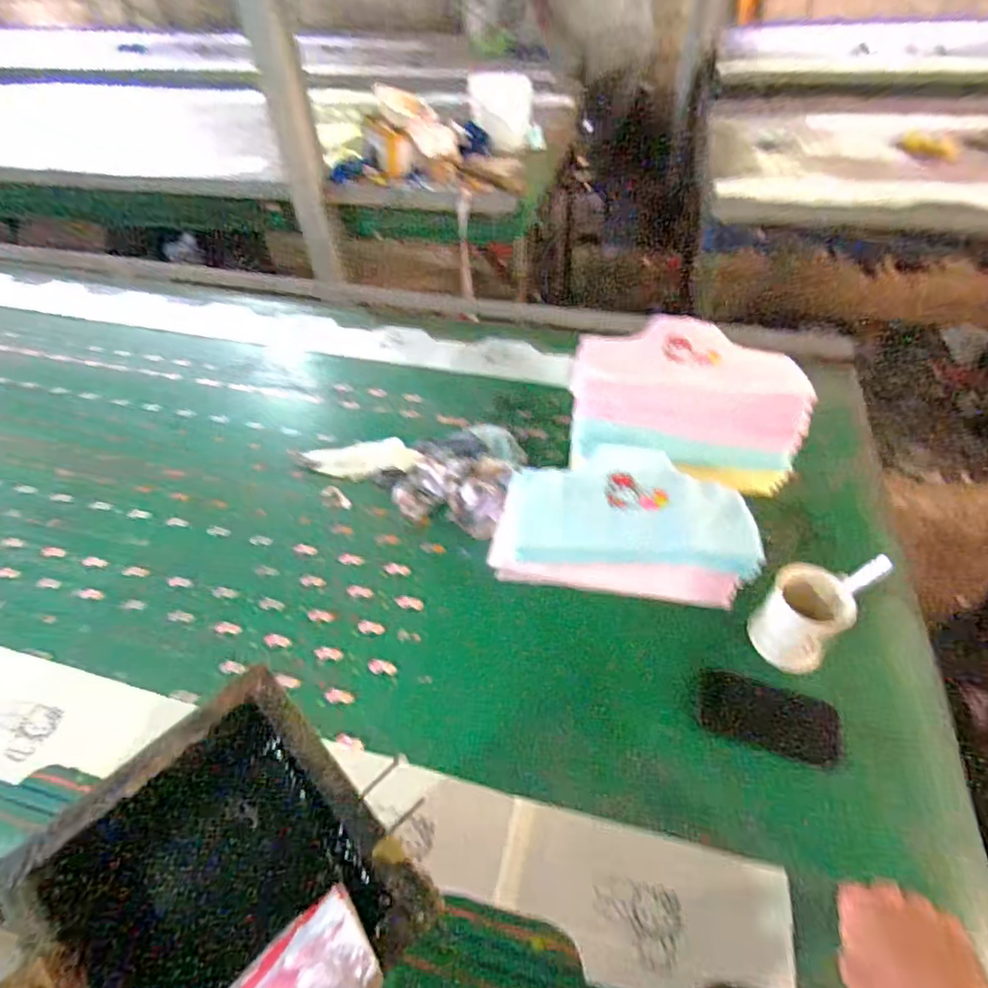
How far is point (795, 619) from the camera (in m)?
0.669
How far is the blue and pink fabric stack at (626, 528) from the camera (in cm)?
81.4
